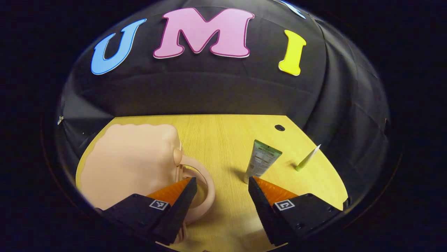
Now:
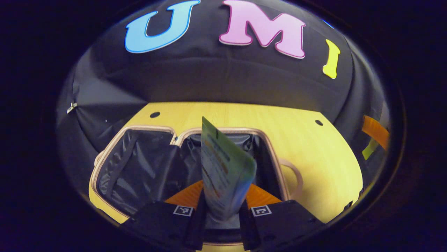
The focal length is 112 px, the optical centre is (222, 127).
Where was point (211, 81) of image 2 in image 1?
[156, 95]
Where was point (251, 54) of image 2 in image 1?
[186, 63]
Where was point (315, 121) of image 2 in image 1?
[275, 126]
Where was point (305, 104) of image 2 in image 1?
[264, 108]
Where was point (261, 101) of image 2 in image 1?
[210, 110]
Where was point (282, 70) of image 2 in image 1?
[224, 74]
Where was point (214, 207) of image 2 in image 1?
on the gripper
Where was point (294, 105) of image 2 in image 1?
[250, 110]
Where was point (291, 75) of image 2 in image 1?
[237, 77]
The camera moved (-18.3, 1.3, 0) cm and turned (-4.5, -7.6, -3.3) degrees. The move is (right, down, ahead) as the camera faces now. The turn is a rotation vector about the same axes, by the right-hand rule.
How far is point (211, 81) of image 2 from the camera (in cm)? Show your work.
Match in image 1: (156, 95)
Lens distortion: too large to triangulate
Depth by eye ≈ 44.4 cm
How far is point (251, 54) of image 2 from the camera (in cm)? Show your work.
Match in image 1: (186, 63)
Lens distortion: too large to triangulate
Depth by eye ≈ 32.9 cm
